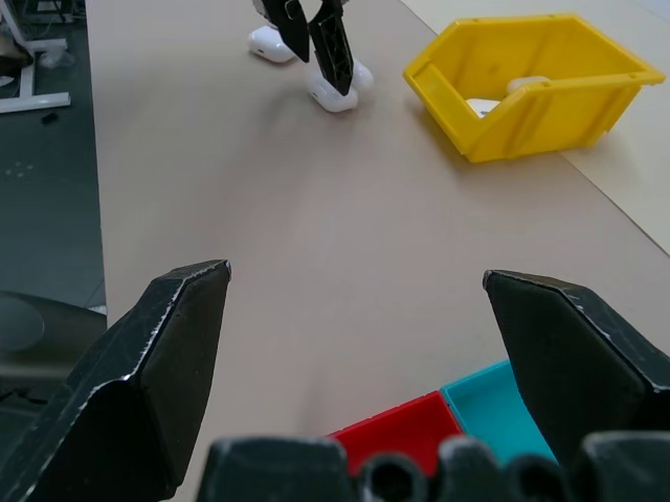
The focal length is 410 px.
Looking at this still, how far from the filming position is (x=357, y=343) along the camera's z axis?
0.243 m

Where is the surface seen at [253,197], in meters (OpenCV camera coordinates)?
(-0.057, -0.038, 0.313)

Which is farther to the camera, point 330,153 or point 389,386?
point 330,153

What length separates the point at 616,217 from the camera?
328mm

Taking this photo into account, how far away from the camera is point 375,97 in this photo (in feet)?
1.343

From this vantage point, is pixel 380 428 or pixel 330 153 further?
pixel 330 153

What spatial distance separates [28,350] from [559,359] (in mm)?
437

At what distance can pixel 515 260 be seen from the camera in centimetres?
29.0

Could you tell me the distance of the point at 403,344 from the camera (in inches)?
9.63

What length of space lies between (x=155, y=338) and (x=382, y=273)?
0.734ft

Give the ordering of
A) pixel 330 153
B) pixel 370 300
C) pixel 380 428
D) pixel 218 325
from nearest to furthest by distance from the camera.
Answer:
pixel 218 325 < pixel 380 428 < pixel 370 300 < pixel 330 153

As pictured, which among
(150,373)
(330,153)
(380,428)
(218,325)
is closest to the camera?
(150,373)

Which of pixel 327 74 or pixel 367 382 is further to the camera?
pixel 327 74

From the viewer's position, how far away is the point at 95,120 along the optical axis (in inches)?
14.00

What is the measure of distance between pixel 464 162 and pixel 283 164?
6.11 inches

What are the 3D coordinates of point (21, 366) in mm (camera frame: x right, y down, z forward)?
(-277, 108, 366)

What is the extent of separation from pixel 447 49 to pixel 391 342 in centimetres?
28.0

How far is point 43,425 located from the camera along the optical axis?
0.169ft

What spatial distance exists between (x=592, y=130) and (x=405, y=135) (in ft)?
0.544

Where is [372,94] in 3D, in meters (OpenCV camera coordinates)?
(0.043, -0.154, 0.413)

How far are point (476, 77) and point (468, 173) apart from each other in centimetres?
12.3

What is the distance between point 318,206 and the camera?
12.28 inches

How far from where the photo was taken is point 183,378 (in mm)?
68
